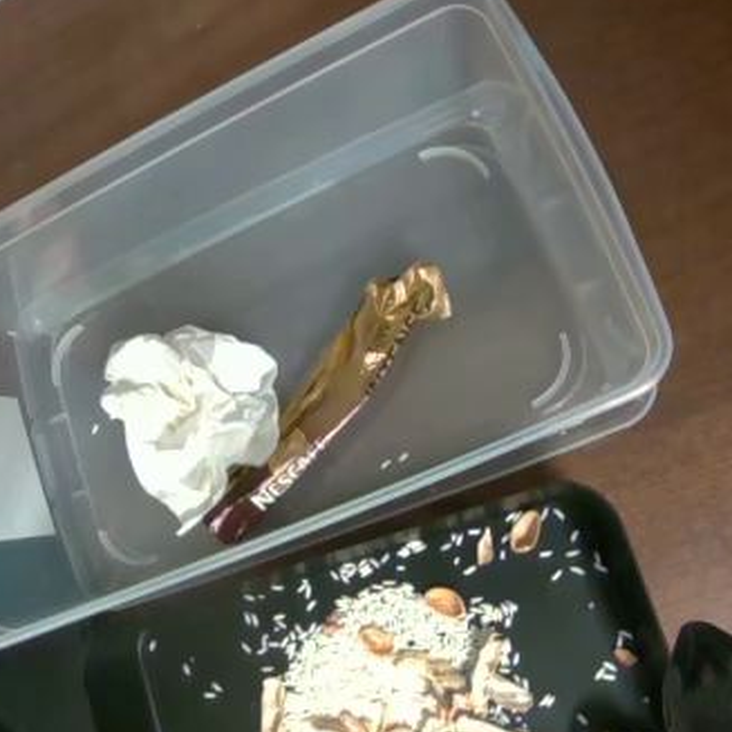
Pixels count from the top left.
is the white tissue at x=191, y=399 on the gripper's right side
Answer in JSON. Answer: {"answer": false}
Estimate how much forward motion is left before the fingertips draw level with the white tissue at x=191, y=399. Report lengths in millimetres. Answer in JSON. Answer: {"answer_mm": 249}
